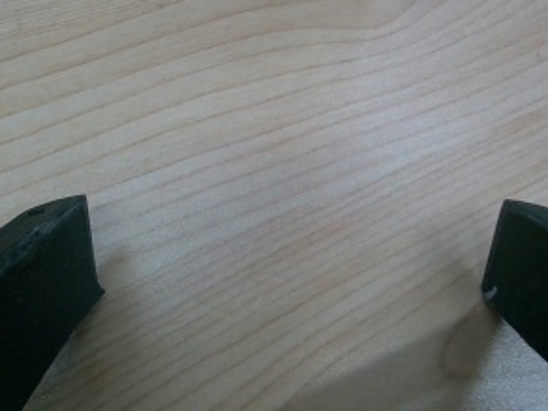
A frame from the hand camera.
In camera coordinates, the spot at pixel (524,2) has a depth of 14cm.
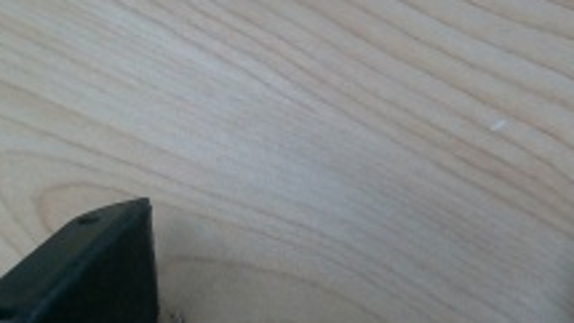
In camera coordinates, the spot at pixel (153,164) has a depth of 12cm.
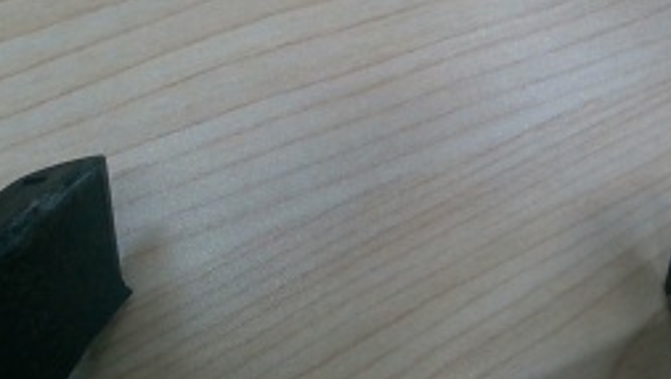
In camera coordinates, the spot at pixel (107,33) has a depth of 12cm.
